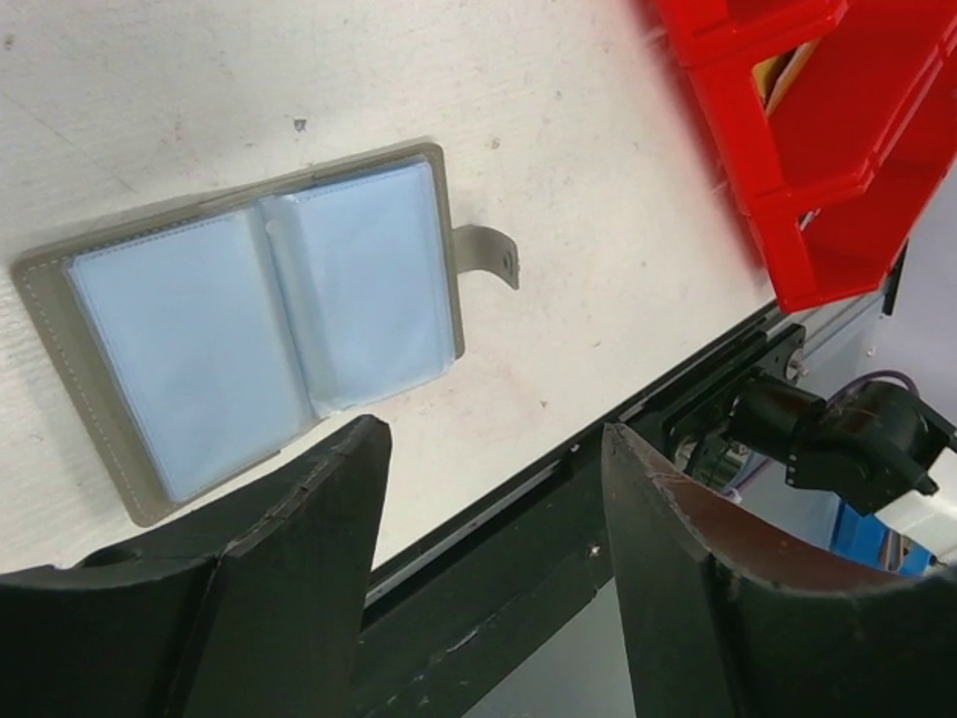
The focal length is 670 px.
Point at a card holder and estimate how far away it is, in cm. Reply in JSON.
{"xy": [240, 315], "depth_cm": 23.9}
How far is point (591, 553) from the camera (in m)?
0.484
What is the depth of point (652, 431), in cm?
48.8
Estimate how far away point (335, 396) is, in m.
0.279
